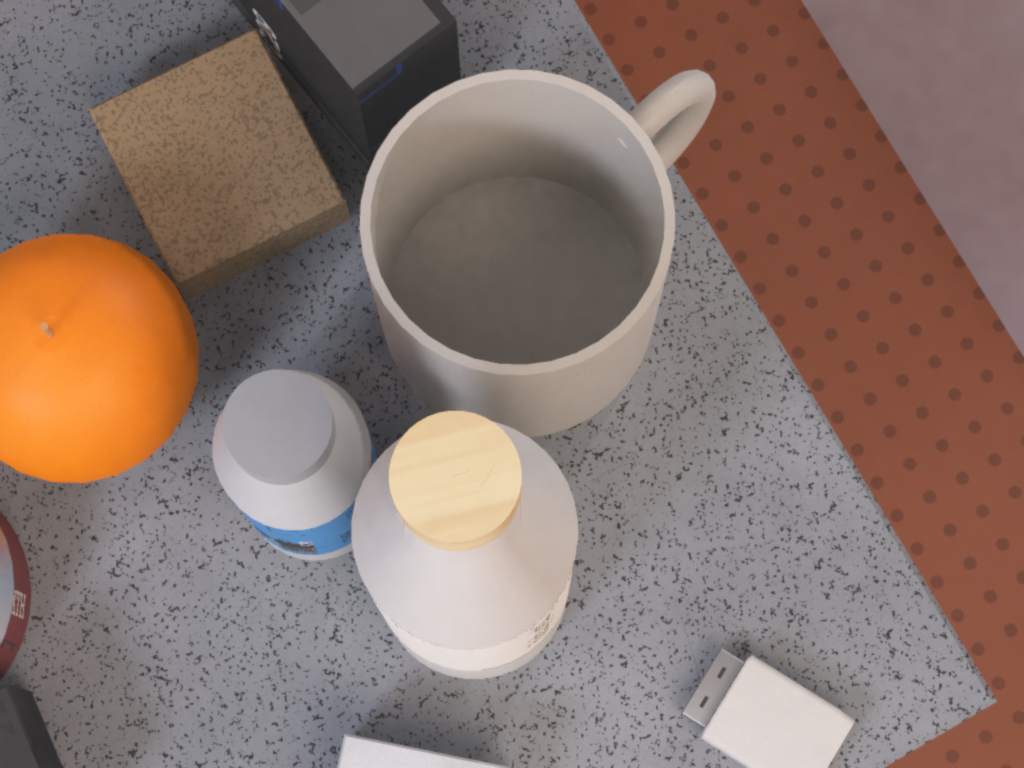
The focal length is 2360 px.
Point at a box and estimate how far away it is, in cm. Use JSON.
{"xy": [220, 164], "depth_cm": 76.0}
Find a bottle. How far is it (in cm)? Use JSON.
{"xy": [294, 460], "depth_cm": 63.9}
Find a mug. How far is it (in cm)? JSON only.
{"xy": [525, 241], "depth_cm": 77.6}
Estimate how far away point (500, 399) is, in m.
0.702
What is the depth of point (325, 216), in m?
0.763
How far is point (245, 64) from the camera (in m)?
0.766
